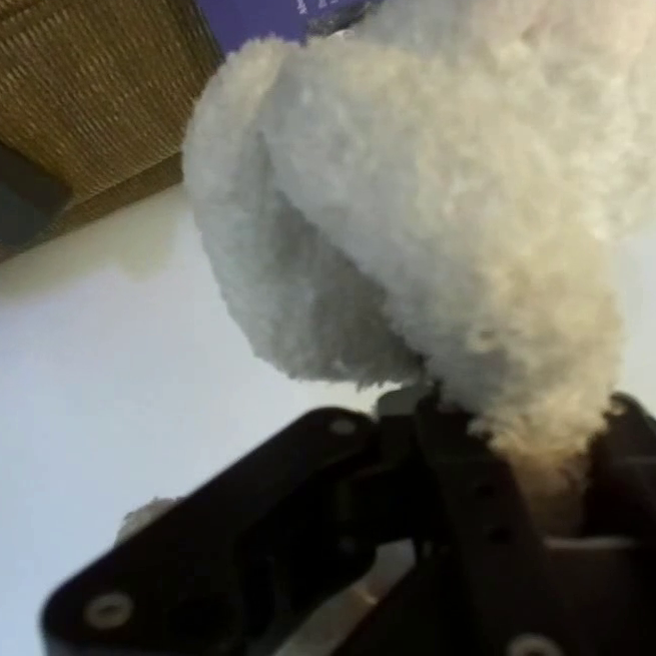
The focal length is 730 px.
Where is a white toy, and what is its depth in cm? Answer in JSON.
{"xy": [434, 156], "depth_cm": 10.6}
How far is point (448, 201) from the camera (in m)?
0.105
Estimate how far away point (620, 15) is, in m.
0.110
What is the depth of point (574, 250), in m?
0.110
